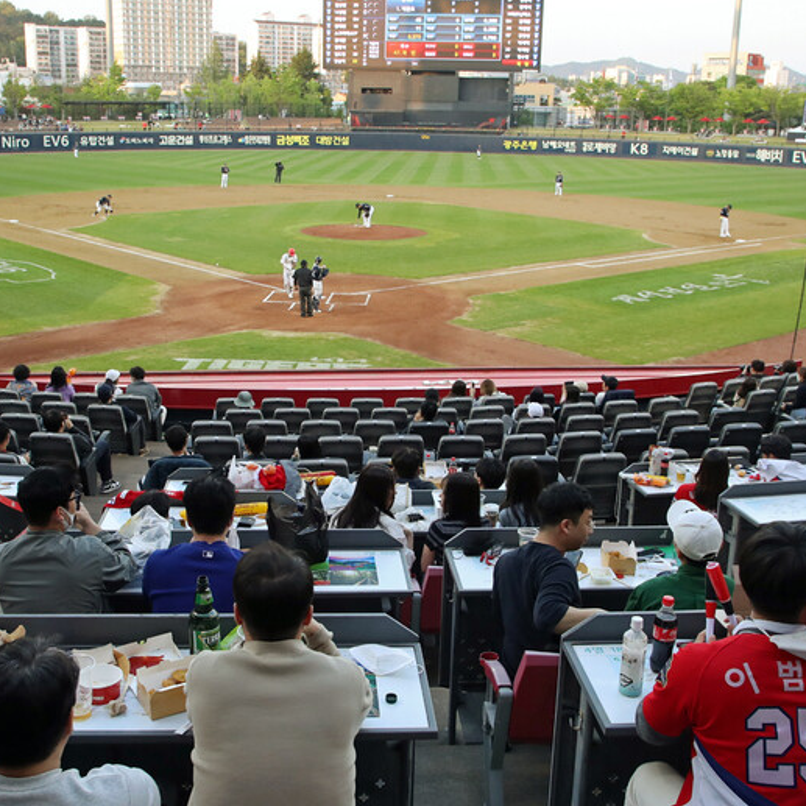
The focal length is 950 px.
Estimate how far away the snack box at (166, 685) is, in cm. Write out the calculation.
Opposite edges: (163, 661), (163, 719)
Actual span ≈ 28.5 cm
Span in the image = 719 - 661 = 58 px
Depth = focal length · actual span / span in the image = 950 · 28.5 / 58 = 466.8 cm
